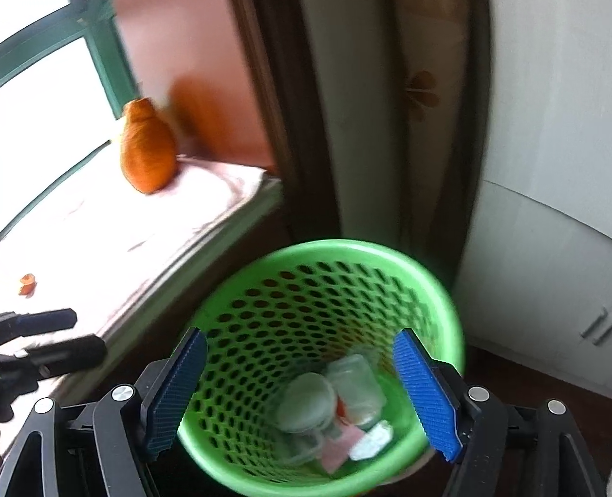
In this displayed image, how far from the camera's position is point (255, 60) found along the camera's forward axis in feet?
0.851

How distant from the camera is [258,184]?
0.347m

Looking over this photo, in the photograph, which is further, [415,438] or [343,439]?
[343,439]

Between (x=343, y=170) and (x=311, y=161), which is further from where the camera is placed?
(x=343, y=170)

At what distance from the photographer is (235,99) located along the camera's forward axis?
0.305 meters

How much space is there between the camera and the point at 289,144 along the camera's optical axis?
333 millimetres

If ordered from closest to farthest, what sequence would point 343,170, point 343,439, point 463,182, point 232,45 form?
point 232,45 → point 343,439 → point 343,170 → point 463,182

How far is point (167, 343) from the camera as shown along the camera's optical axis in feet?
0.978

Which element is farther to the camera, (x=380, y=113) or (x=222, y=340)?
(x=380, y=113)

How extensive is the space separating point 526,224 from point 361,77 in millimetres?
352

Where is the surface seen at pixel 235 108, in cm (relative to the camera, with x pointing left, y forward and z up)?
(8.2, 31.8, 16.4)

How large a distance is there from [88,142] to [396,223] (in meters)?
0.957

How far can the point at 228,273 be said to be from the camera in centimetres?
34.5

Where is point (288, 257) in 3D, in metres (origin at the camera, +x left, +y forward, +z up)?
(0.020, 0.348, -0.010)

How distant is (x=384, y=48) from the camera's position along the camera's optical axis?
429mm

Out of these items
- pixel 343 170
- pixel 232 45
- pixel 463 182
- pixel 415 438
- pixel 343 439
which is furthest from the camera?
pixel 463 182

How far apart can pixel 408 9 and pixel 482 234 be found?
0.410 meters

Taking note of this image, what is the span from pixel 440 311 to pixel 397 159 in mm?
462

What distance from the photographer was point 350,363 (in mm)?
376

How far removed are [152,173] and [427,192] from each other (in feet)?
1.767

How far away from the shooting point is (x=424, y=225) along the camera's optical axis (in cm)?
68.2

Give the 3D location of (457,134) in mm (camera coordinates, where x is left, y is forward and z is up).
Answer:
(-293, 497, 221)

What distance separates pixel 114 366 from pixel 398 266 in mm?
310
